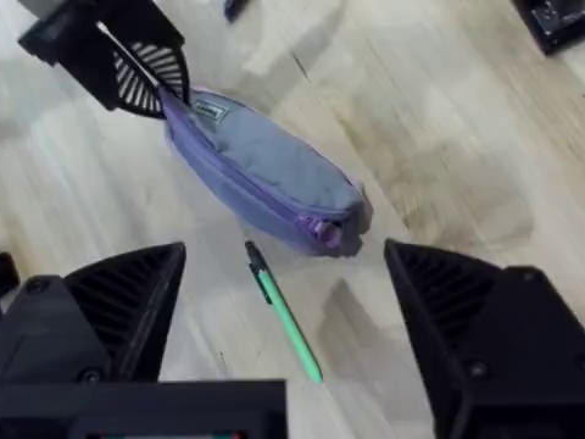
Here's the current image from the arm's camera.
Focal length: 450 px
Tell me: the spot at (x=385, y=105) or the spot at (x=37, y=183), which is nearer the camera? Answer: spot at (x=385, y=105)
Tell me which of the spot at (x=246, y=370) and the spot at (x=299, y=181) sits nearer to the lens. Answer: spot at (x=299, y=181)
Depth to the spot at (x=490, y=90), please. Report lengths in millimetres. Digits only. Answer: 391
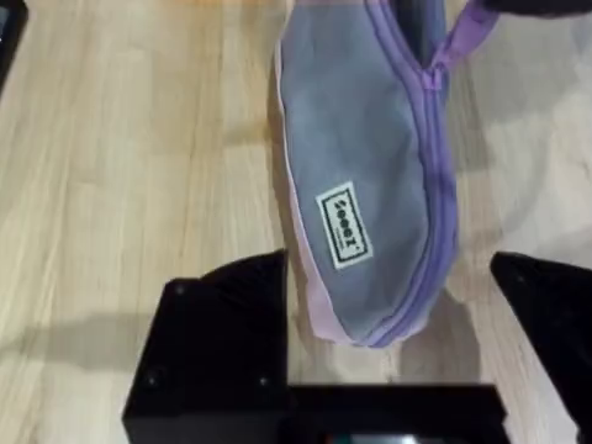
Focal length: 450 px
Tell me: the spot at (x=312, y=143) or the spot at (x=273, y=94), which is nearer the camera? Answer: spot at (x=312, y=143)
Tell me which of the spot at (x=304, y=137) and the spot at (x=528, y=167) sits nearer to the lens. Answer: spot at (x=304, y=137)
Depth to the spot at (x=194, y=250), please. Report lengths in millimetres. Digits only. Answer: 264
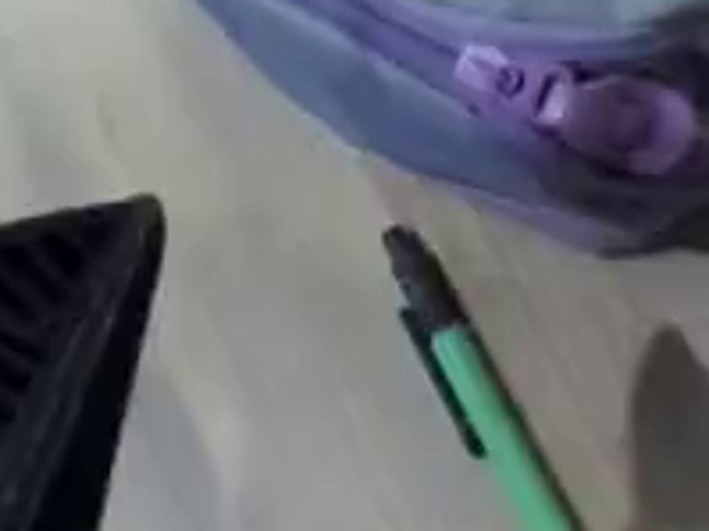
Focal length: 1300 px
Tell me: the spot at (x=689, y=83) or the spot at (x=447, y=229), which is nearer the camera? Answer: spot at (x=689, y=83)
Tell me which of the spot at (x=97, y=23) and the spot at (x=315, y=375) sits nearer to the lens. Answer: spot at (x=315, y=375)
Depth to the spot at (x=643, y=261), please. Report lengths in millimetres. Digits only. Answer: 317
